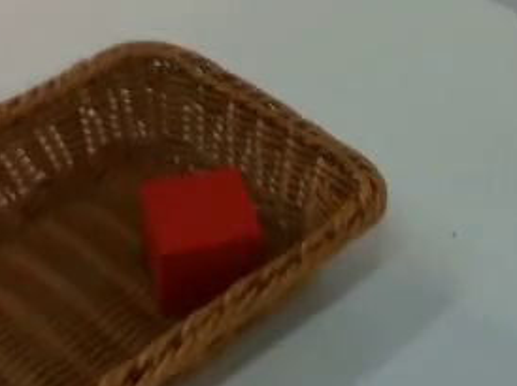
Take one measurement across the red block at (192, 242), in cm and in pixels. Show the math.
Physical size ≈ 5.4 cm
Edges: (148, 250), (261, 231)
Size in the image = sqrt((261 - 148)^2 + (250 - 231)^2) = 115 px
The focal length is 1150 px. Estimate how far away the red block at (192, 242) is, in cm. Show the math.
Depth = focal length * physical size / size in the image = 1150 * 5.4 / 115 = 54.0 cm
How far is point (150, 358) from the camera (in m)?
0.497
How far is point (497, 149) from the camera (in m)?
0.719
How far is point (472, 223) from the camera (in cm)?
66.8
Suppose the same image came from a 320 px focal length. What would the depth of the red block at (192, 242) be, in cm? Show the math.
Depth = focal length * physical size / size in the image = 320 * 5.4 / 115 = 15.0 cm
